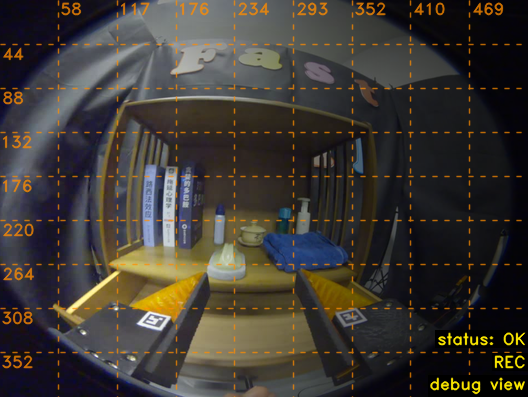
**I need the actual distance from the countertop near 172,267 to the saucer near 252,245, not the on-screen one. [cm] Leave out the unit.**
26.5

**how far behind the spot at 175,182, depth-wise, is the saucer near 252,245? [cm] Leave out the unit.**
8.0

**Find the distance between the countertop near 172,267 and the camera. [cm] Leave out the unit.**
31.2

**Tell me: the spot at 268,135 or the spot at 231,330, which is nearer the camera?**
spot at 231,330

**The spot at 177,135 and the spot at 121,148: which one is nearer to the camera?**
spot at 121,148

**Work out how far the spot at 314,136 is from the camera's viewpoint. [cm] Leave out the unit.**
46.2

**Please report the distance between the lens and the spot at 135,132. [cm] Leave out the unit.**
57.6

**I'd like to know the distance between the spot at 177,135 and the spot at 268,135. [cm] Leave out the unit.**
27.5

